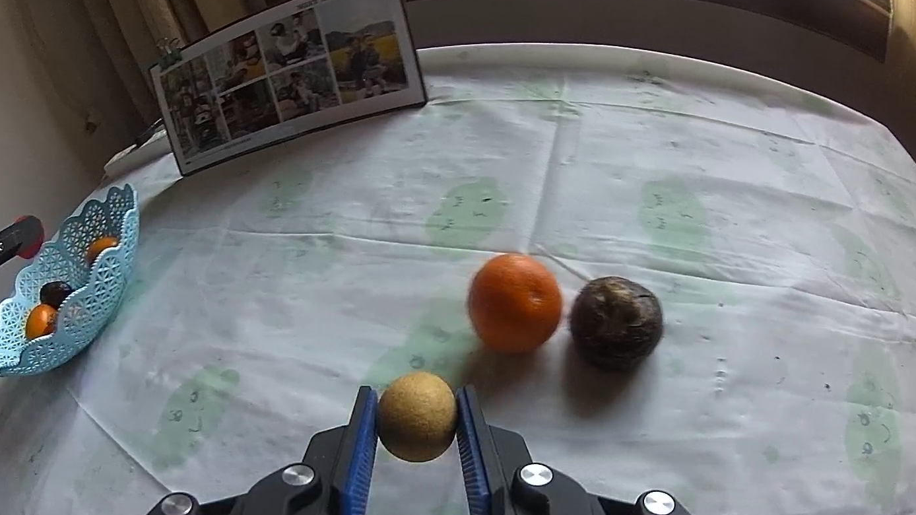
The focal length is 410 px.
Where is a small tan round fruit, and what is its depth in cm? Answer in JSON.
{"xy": [416, 417], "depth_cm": 10.7}
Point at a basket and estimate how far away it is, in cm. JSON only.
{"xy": [90, 281], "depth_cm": 20.3}
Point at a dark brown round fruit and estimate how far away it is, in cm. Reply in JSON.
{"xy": [616, 322], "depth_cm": 14.0}
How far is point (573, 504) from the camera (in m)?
0.068
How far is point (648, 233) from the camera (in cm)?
19.2
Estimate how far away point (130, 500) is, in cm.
15.4
